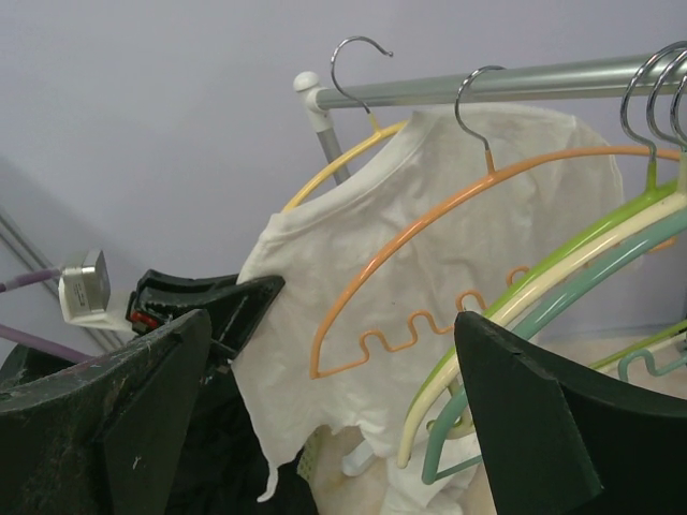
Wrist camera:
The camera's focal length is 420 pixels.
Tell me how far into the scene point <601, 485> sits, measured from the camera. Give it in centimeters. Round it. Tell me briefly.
From the viewpoint of this photo, point <601, 485> is 7 centimeters away.
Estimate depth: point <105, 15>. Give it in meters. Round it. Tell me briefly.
In this image, the depth of point <105, 15> is roughly 0.59 meters.
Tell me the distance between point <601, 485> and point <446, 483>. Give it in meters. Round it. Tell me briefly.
Point <601, 485> and point <446, 483> sit about 0.57 meters from each other.
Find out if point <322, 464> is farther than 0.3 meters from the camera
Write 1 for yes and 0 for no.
1
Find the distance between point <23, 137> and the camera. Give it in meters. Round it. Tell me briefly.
Point <23, 137> lies at roughly 0.73 meters from the camera.
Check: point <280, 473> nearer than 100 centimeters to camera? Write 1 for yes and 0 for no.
1
